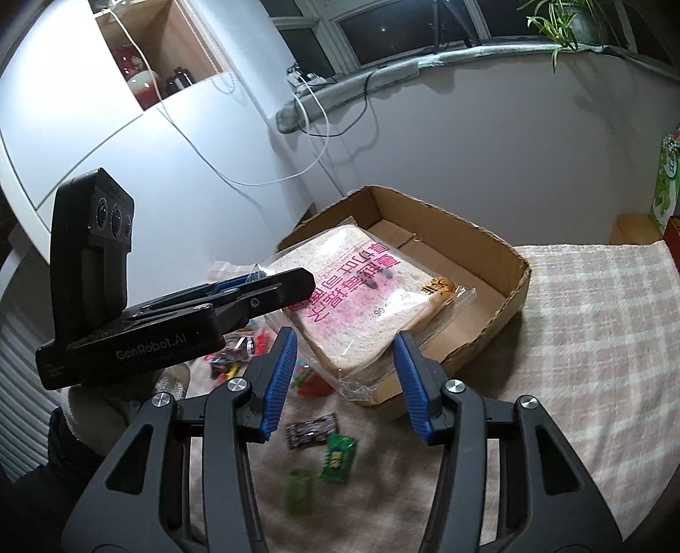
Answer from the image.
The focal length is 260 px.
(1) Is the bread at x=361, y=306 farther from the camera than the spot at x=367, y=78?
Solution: Nope
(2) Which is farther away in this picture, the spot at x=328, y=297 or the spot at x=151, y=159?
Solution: spot at x=151, y=159
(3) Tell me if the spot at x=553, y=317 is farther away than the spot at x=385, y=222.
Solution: Nope
